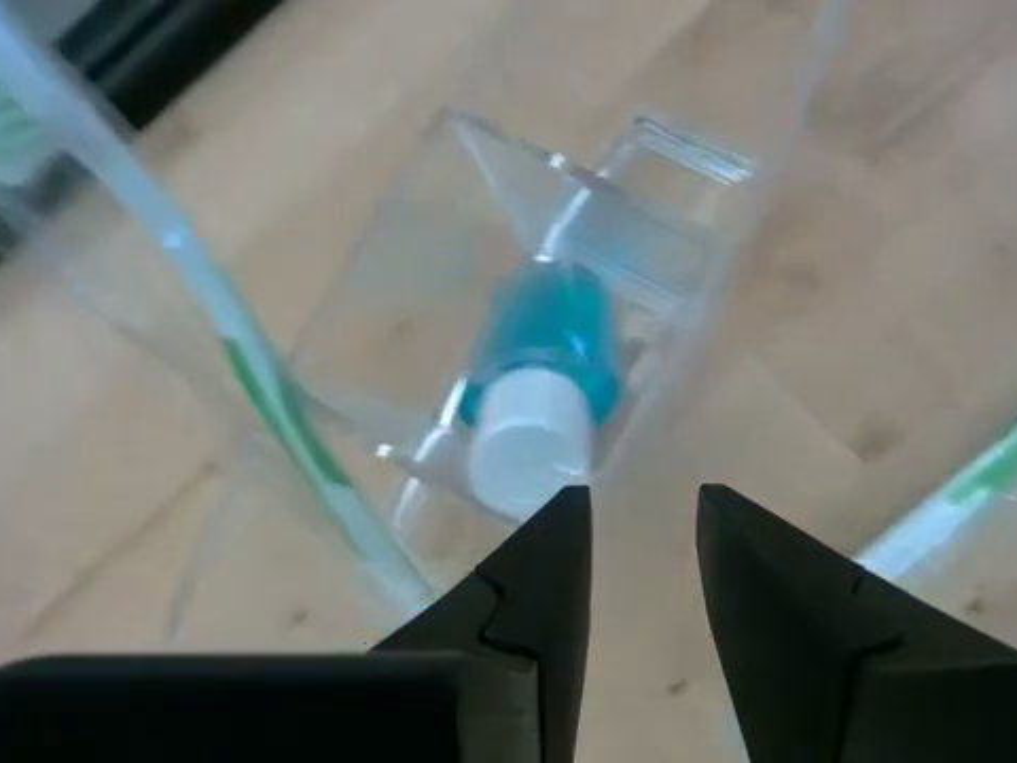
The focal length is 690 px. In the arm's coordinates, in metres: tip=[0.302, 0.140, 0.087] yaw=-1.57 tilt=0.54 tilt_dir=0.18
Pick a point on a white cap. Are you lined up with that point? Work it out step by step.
White cap: at (554, 465)
Going straight down, the gripper lands at: (644, 512)
Gap right in the picture: about -0.016 m
Gap up in the picture: about 0.008 m
Picture right, in the arm's axes = (cos(yaw), sin(yaw)) = (cos(-1.57), sin(-1.57)) = (0.001, -1.000)
Picture up, in the arm's axes = (-sin(yaw), cos(yaw)) = (1.000, 0.001)
Move = gap right * picture right + gap up * picture up = -0.016 * (0.001, -1.000) + 0.008 * (1.000, 0.001) = (0.008, 0.016) m
Goal = tip + move = (0.302, 0.140) + (0.008, 0.016) = (0.310, 0.156) m
Length of the move = sqrt(0.008^2 + 0.016^2) = 0.018 m
Lined up (within 0.02 m)? 0.018 < 0.02, so yes
